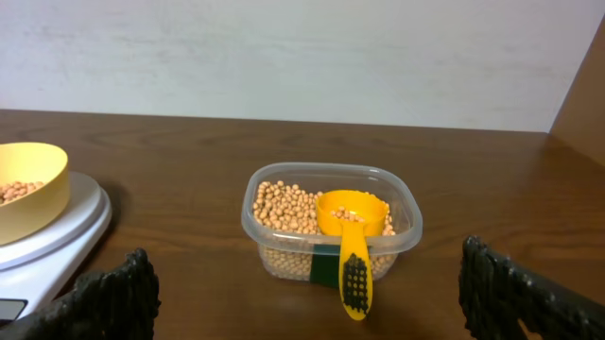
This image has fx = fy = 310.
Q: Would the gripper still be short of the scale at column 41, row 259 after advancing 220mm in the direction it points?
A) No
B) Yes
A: A
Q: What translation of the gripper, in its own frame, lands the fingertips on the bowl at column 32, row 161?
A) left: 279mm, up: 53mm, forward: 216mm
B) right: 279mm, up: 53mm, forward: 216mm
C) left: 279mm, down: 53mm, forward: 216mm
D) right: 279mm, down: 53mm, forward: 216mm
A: C
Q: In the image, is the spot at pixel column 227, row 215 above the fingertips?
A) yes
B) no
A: A
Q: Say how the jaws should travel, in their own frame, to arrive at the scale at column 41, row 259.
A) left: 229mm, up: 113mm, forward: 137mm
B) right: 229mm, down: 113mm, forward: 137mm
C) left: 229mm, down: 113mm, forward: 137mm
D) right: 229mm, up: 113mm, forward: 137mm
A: C
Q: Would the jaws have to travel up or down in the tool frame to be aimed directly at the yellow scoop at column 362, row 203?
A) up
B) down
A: B
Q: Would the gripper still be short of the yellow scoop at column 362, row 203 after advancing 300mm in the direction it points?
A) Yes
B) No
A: B
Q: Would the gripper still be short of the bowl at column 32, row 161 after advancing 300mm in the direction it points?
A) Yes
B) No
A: B
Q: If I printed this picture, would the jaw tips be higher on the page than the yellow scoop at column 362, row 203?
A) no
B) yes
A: A
